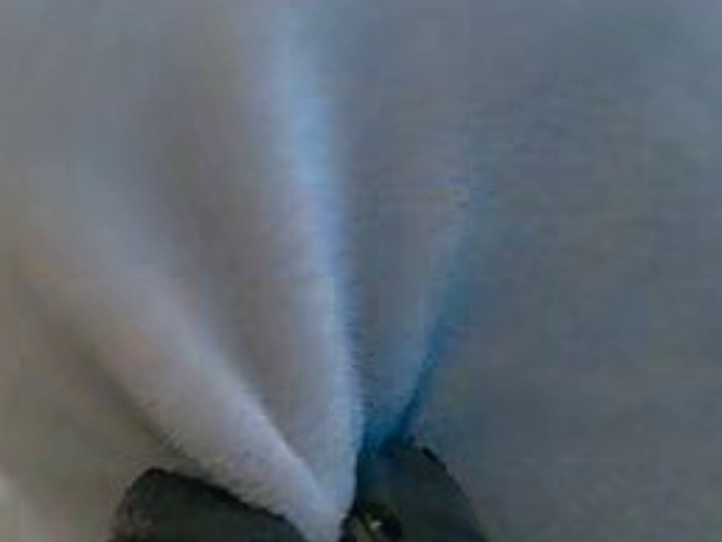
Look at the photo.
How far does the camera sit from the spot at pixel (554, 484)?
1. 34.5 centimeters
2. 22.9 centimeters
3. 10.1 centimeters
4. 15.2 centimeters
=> 3. 10.1 centimeters
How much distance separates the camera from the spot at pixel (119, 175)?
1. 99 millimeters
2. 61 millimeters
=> 1. 99 millimeters
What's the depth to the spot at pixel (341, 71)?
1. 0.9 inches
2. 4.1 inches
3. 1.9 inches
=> 2. 4.1 inches
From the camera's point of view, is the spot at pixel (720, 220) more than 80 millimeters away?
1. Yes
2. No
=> 1. Yes
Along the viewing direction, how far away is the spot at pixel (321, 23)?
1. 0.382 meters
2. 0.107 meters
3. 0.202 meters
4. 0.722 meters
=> 2. 0.107 meters
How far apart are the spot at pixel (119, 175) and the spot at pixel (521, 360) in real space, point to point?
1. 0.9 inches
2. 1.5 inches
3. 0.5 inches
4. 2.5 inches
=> 2. 1.5 inches
